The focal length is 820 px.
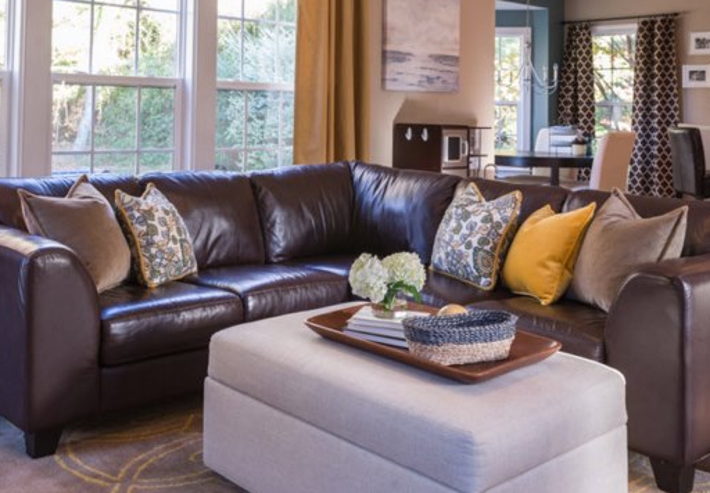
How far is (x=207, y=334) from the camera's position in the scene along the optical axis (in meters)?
2.97

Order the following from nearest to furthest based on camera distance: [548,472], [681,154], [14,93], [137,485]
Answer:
1. [548,472]
2. [137,485]
3. [14,93]
4. [681,154]

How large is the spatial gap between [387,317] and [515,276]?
1.02 meters

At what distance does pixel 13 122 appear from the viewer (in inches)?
153

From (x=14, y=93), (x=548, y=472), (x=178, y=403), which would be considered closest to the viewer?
(x=548, y=472)

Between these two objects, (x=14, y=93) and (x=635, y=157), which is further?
(x=635, y=157)

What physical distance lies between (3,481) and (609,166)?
4.52 meters

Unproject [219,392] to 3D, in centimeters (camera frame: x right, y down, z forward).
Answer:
(-39, 42, 236)

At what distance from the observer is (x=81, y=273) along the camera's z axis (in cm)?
260

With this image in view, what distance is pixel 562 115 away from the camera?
8.81m

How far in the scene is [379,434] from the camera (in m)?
1.87

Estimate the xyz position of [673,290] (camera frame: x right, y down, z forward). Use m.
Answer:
(0.90, 0.12, 2.37)

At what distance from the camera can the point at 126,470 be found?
2.49 m

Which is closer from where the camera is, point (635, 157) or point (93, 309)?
point (93, 309)

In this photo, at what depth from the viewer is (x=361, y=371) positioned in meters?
2.04

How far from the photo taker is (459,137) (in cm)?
585

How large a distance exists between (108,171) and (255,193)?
928 millimetres

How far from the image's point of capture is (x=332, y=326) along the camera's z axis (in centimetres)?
234

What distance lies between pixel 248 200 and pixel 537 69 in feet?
19.0

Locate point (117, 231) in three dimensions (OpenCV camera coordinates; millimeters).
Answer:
(-898, -55, 3054)

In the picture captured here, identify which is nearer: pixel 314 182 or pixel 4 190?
pixel 4 190

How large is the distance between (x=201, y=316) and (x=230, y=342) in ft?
2.08

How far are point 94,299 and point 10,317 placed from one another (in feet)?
0.87
